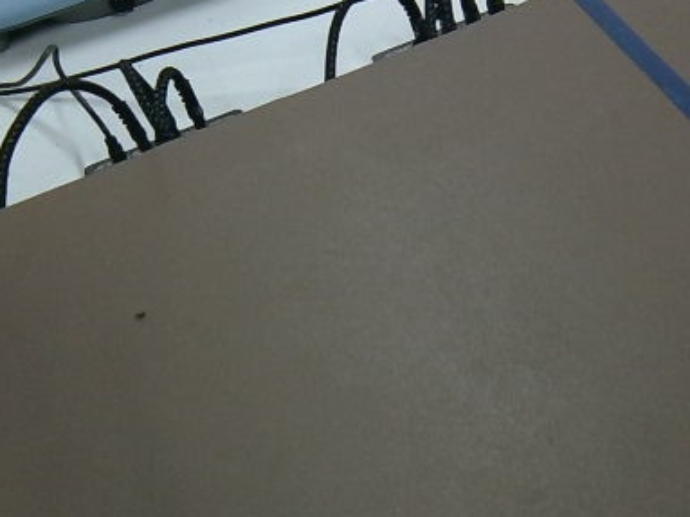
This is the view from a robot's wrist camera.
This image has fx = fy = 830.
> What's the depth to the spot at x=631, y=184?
Around 11.4 inches.
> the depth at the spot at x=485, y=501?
9.0 inches, roughly.
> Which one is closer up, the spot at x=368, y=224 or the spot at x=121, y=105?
The spot at x=368, y=224 is in front.
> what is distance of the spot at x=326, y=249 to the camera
Roughly 11.7 inches from the viewpoint.
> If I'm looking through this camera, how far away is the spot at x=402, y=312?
Roughly 10.8 inches.
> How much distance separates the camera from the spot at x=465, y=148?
Around 12.4 inches.
